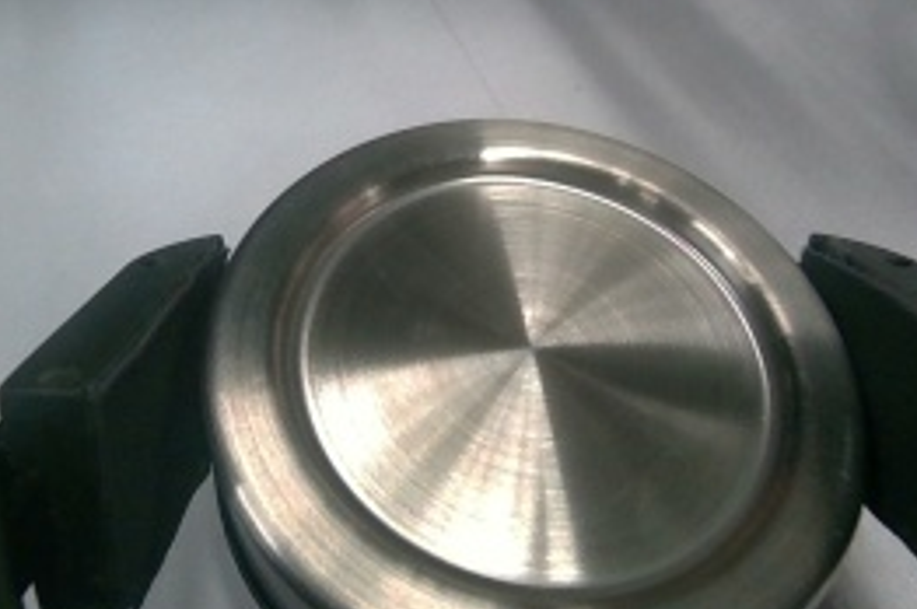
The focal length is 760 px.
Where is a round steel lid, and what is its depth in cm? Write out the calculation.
Position in the image: (533, 407)
Endpoints: (211, 388), (848, 388)
Span in the image = 848 − 211 = 637 px
Actual span ≈ 6.4 cm
Distance from the camera = focal length × actual span ÷ span in the image = 760 × 6.4 ÷ 637 = 7.6 cm
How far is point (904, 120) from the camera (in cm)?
14.0
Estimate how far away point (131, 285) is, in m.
0.080
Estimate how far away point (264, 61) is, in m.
0.162
